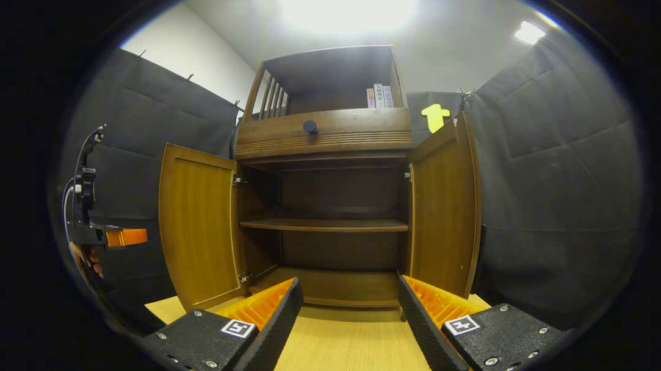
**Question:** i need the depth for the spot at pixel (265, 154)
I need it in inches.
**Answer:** Its depth is about 24 in.

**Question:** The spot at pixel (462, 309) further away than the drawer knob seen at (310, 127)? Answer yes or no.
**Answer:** No

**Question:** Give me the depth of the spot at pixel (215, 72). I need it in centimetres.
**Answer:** It's roughly 129 cm from the lens.

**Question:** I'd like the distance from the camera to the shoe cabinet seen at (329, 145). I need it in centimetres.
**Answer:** I'd say 55 cm.

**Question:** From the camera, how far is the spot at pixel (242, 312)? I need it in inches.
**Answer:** It's about 3 in away.

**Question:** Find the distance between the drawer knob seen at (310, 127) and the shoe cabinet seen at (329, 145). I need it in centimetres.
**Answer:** 8 cm

